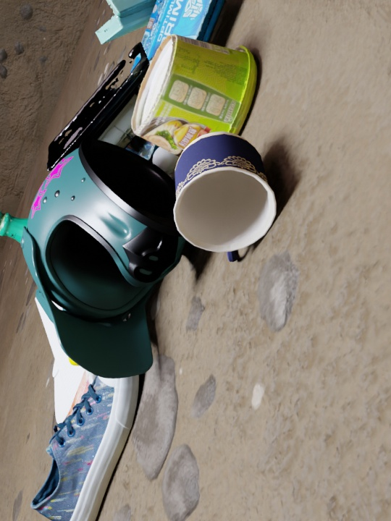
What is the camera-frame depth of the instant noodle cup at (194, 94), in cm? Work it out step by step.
Edge pixels: (137, 94), (254, 94)
Actual size parallel to the image plane: about 13.3 cm
Size in pixels = 254 - 137 = 117 px
Focal length: about 660 px
Distance = focal length * actual size / size in pixels = 660 * 13.3 / 117 = 75.0 cm
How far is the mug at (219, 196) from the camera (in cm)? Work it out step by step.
Edge pixels: (229, 133), (229, 260)
Actual size parallel to the image plane: about 11.7 cm
Size in pixels = 260 - 133 = 127 px
Distance = focal length * actual size / size in pixels = 660 * 11.7 / 127 = 60.8 cm
